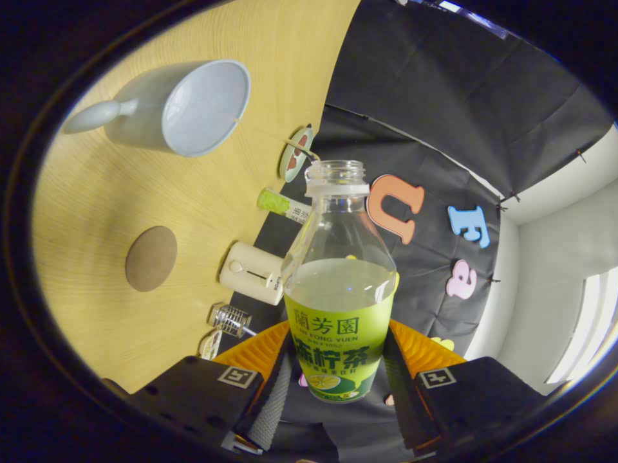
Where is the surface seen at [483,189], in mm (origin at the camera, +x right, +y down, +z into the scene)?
(1128, -337, 974)

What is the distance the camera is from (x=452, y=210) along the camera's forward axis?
3.001 feet

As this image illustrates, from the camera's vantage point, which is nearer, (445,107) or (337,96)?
(445,107)

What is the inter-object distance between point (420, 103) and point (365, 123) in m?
0.315

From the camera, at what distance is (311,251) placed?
0.101 metres

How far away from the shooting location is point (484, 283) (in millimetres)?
875

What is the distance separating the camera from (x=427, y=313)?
81.7 centimetres

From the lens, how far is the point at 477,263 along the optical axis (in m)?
0.893

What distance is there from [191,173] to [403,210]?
0.880m

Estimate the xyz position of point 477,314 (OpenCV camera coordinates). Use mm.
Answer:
(990, 588, 838)

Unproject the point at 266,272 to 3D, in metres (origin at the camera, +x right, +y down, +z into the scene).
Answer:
(-0.105, 0.111, 0.484)

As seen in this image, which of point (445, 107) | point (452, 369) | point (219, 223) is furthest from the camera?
point (445, 107)

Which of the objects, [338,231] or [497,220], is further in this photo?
[497,220]

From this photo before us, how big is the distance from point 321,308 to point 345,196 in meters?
0.063

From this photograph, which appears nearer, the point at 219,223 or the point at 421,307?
the point at 219,223

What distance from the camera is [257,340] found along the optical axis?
107 millimetres

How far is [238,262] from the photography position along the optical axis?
1.562 feet

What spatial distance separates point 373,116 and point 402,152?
0.859 feet

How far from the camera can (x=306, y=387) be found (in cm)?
66.1

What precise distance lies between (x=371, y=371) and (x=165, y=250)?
29.9 centimetres

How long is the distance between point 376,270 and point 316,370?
0.088 meters

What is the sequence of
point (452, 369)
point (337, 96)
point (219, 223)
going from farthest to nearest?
1. point (337, 96)
2. point (219, 223)
3. point (452, 369)

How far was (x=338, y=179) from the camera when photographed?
0.330ft
